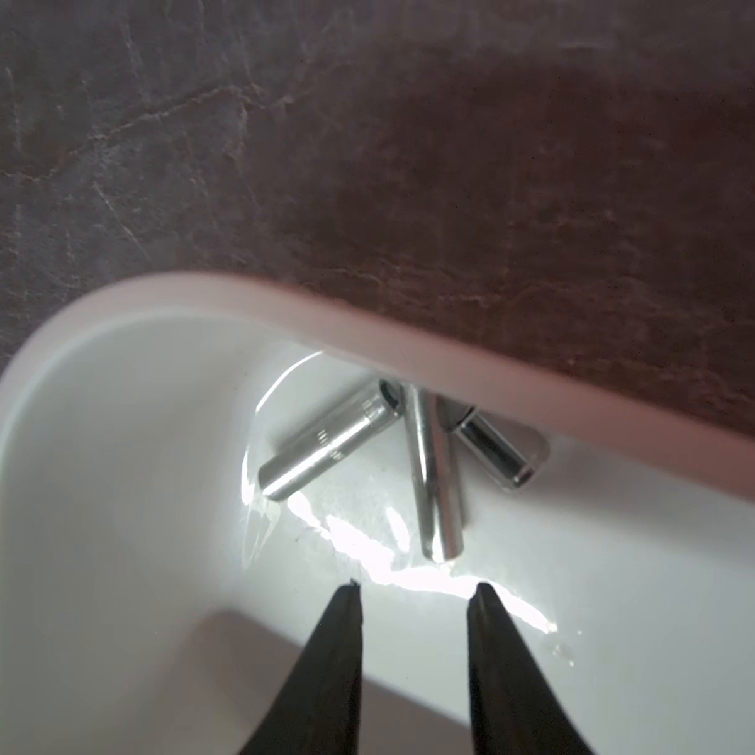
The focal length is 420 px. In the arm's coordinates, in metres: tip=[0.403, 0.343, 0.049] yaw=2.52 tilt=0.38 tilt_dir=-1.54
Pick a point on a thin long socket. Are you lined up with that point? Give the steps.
Thin long socket: pixel (436, 483)
Spot straight below the gripper: (432, 546)
Gap right in the picture ≈ 0.001 m
Gap up in the picture ≈ 0.018 m
Picture right, in the arm's axes = (cos(yaw), sin(yaw)) = (cos(2.52), sin(2.52)) = (-0.813, 0.582)
Picture up, in the arm's axes = (-sin(yaw), cos(yaw)) = (-0.582, -0.813)
Move = gap right × picture right + gap up × picture up = 0.001 × (-0.813, 0.582) + 0.018 × (-0.582, -0.813) = (-0.011, -0.014) m
Goal = tip + move = (0.403, 0.343) + (-0.011, -0.014) = (0.392, 0.329) m
Distance to move = √((-0.011)² + (-0.014)²) = 0.018 m
Lined up (within 0.02 m)? 0.018 < 0.02, so yes
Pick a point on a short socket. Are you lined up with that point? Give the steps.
Short socket: pixel (492, 450)
Spot straight below the gripper: (432, 546)
Gap right in the picture ≈ 0.015 m
Gap up in the picture ≈ 0.028 m
Picture right, in the arm's axes = (cos(yaw), sin(yaw)) = (cos(2.52), sin(2.52)) = (-0.813, 0.582)
Picture up, in the arm's axes = (-sin(yaw), cos(yaw)) = (-0.582, -0.813)
Move = gap right × picture right + gap up × picture up = 0.015 × (-0.813, 0.582) + 0.028 × (-0.582, -0.813) = (-0.028, -0.014) m
Goal = tip + move = (0.403, 0.343) + (-0.028, -0.014) = (0.375, 0.329) m
Distance to move = √((-0.028)² + (-0.014)²) = 0.031 m
Lined up (within 0.02 m)? 0.031 ≥ 0.02, so no
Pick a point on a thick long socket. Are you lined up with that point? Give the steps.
Thick long socket: pixel (328, 444)
Spot straight below the gripper: (432, 546)
Gap right in the picture ≈ -0.031 m
Gap up in the picture ≈ 0.026 m
Picture right, in the arm's axes = (cos(yaw), sin(yaw)) = (cos(2.52), sin(2.52)) = (-0.813, 0.582)
Picture up, in the arm's axes = (-sin(yaw), cos(yaw)) = (-0.582, -0.813)
Move = gap right × picture right + gap up × picture up = -0.031 × (-0.813, 0.582) + 0.026 × (-0.582, -0.813) = (0.010, -0.039) m
Goal = tip + move = (0.403, 0.343) + (0.010, -0.039) = (0.413, 0.304) m
Distance to move = √(0.010² + (-0.039)²) = 0.040 m
Lined up (within 0.02 m)? 0.040 ≥ 0.02, so no
